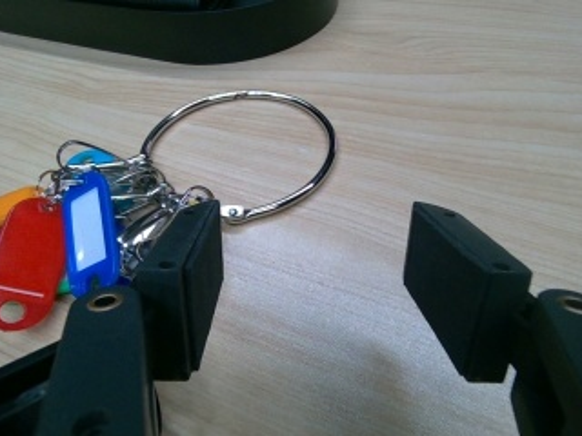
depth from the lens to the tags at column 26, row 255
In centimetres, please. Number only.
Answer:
12.7
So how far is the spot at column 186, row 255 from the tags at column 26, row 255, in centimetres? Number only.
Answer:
8.5
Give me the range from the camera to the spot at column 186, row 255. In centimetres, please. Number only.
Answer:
7.4
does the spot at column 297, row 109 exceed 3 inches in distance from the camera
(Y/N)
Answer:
Y
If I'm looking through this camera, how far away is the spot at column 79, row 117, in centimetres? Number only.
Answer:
20.5
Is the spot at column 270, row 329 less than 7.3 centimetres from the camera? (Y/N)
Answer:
N
